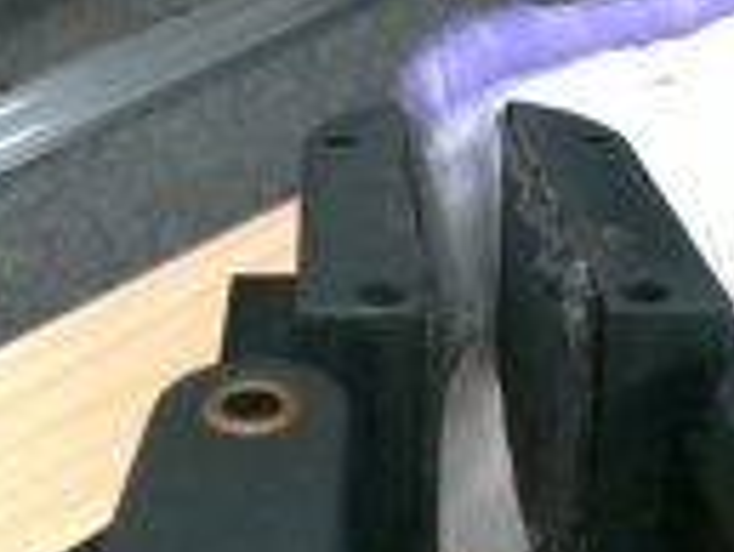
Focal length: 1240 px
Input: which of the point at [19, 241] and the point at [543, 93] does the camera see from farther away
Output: the point at [19, 241]
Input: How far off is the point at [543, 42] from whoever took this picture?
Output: approx. 11.5 cm
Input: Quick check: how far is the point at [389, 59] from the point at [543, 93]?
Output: approx. 124.0 cm
